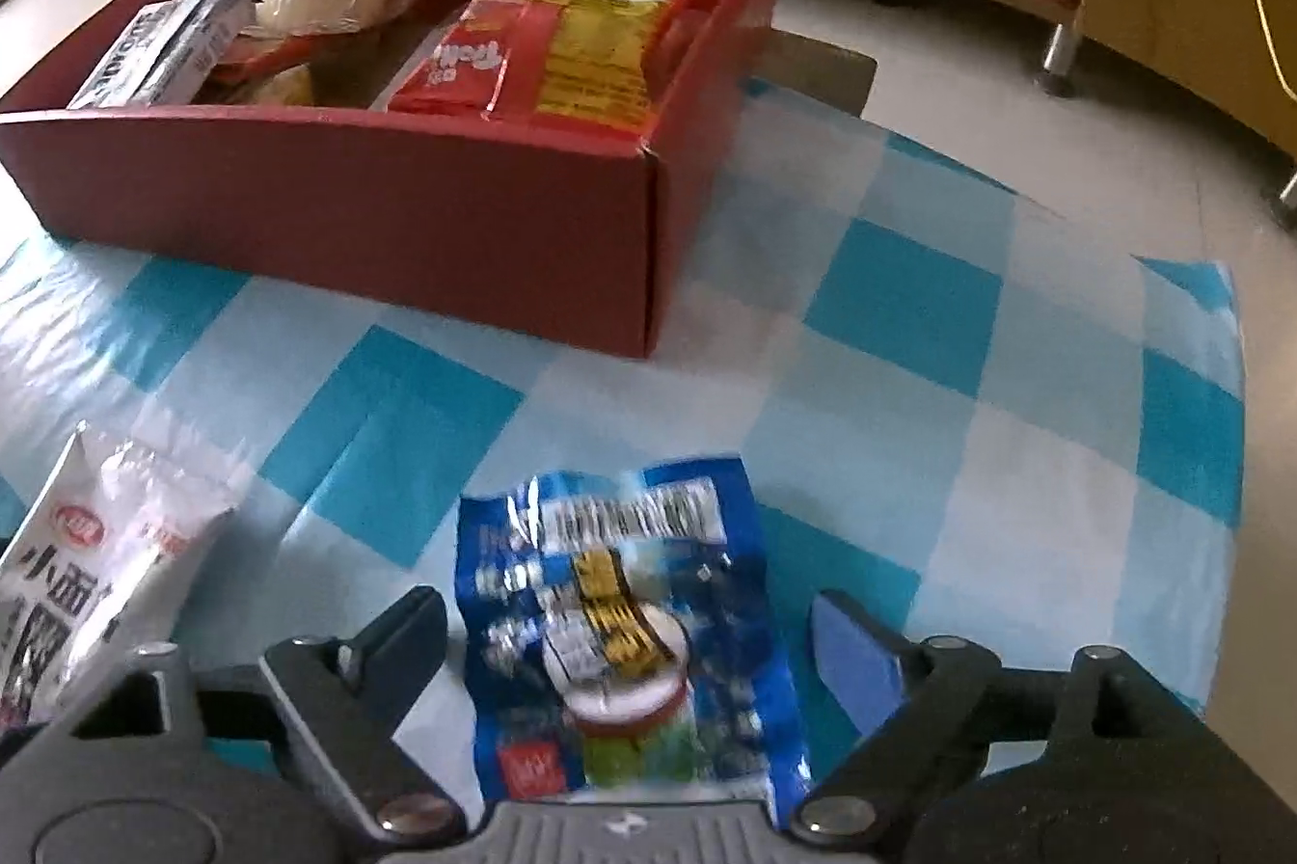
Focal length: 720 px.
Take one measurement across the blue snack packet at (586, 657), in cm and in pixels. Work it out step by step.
Physical size ≈ 6.6 cm
Endpoints: (465, 670), (775, 637)
Apparent size = √((775 − 465)² + (670 − 637)²) = 312 px
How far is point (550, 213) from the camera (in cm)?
15.3
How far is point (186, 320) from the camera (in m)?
0.205
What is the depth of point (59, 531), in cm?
14.9
